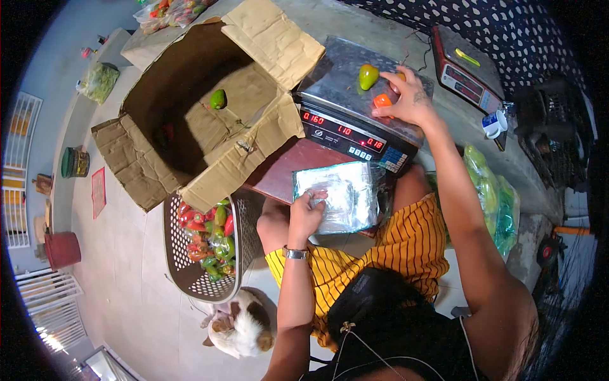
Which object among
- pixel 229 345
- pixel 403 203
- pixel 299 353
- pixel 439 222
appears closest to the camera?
pixel 299 353

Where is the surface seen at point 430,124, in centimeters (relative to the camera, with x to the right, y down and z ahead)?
(23.8, -12.2, 29.8)

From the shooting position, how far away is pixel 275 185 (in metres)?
0.526

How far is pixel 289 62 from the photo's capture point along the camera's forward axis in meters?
0.351

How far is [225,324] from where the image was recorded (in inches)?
27.02

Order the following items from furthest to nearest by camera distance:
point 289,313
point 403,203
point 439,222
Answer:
point 403,203
point 439,222
point 289,313

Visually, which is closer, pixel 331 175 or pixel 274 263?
pixel 274 263

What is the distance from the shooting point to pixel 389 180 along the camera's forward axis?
0.502 metres

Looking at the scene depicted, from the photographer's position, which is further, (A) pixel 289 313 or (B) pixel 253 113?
(B) pixel 253 113

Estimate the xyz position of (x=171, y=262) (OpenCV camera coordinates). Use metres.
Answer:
(-0.489, 0.271, 0.571)

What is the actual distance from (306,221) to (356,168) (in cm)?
19.9

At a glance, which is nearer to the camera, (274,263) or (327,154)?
(274,263)

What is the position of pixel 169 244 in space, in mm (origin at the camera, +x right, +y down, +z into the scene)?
(-492, 202, 577)

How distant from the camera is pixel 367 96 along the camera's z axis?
42.3 centimetres

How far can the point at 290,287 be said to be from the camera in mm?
395

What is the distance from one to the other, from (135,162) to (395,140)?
1.973ft

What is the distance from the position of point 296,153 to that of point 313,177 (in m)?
0.081

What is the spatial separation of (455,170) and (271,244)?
439mm

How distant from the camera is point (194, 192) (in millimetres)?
373

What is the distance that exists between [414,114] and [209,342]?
1.163 m

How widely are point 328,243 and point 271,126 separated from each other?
2.545ft

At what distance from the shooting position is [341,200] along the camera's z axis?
0.515 meters

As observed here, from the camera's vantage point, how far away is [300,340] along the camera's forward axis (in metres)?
0.311
